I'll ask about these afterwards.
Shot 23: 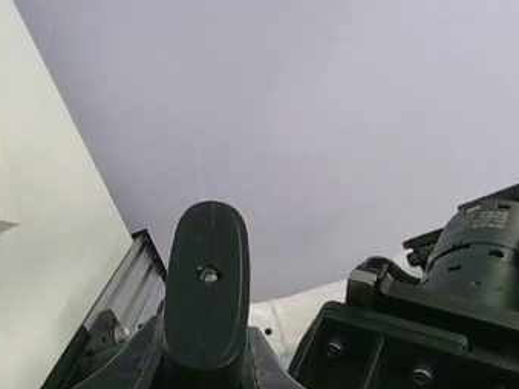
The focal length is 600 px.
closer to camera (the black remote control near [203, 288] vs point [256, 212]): black remote control near [203, 288]
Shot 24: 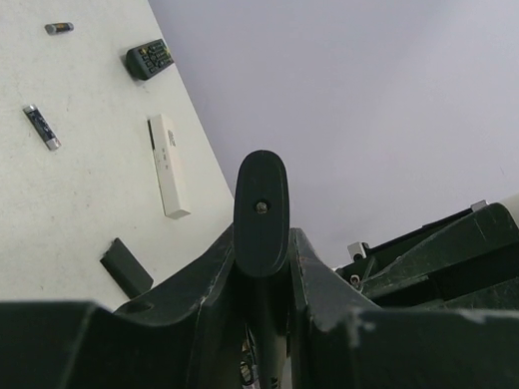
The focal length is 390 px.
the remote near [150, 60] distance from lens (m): 0.602
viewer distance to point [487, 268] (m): 0.195
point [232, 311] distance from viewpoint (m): 0.096
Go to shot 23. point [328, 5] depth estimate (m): 0.744
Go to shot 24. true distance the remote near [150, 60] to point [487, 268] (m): 0.552
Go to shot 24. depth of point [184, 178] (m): 0.625
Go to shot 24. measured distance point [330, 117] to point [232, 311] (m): 0.727
